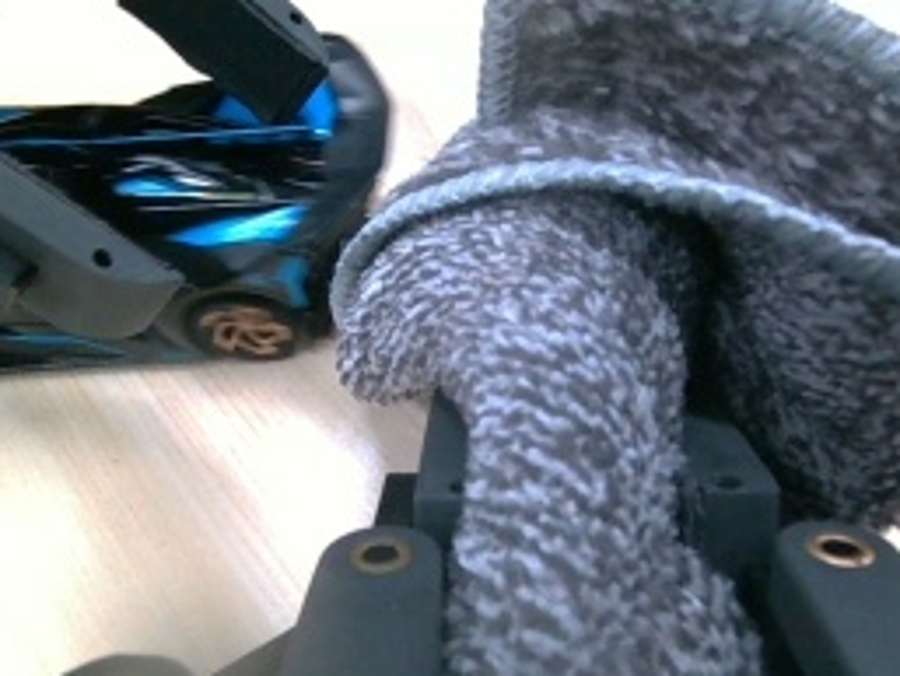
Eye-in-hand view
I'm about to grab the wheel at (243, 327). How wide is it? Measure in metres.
0.021 m.
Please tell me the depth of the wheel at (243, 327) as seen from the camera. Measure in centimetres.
15.4 cm.
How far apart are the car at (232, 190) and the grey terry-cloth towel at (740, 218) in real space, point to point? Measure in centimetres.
11.1 cm.
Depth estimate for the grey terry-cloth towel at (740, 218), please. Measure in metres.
0.079 m.
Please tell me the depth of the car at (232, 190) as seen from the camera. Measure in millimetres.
154 mm.
